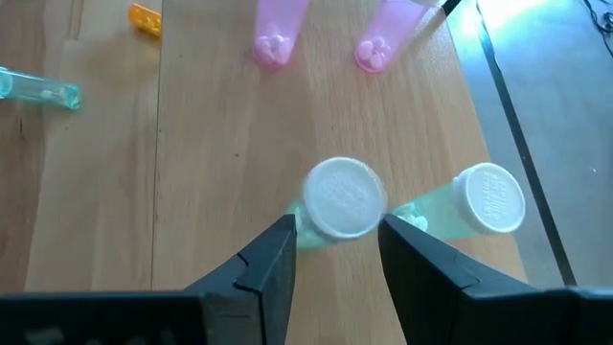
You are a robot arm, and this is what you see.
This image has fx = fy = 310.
Operator: Is pulling the white cap at x=343, y=192 to the left in the photo a way to move it away from the white-capped bottle at x=475, y=206?
Robot: yes
Operator: If this image loads line by line from the top down, which of the white cap at x=343, y=192 or the pink bottle at x=400, y=13 appears on screen first?
Robot: the pink bottle
Operator: If something were placed exactly halfway between the white-capped bottle at x=475, y=206 and the white cap at x=343, y=192, would it appear to the right of the white-capped bottle at x=475, y=206?
Robot: no
Operator: Does the pink bottle at x=400, y=13 miss out on being the less distant of it and the white-capped bottle at x=475, y=206 from the lens?
Robot: yes
Operator: Subtracting the camera distance of the white-capped bottle at x=475, y=206 from that of the pink bottle at x=400, y=13, is the result positive or negative?
Robot: positive
